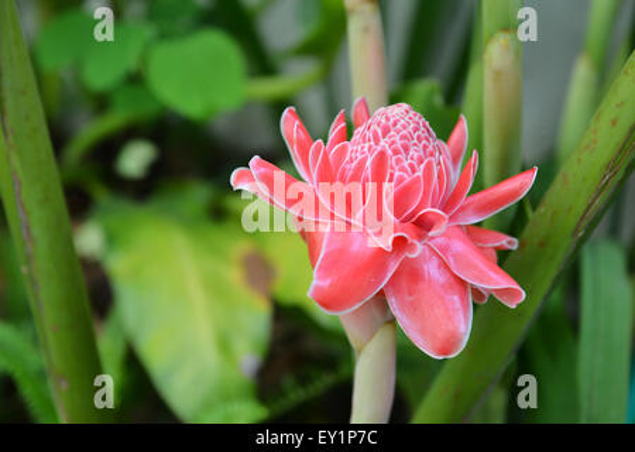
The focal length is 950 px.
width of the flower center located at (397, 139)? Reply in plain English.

It measures about 1.9 inches.

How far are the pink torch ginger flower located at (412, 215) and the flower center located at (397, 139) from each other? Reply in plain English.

Roughly 1.6 inches in a straight line.

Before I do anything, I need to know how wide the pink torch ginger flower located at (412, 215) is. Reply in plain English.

5.7 inches or so.

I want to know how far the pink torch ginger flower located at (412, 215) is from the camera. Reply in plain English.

Maybe 18.8 inches.

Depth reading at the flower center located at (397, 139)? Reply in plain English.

The flower center located at (397, 139) sits about 18.9 inches away.

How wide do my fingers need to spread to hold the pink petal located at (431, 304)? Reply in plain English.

Something like 1.5 inches.

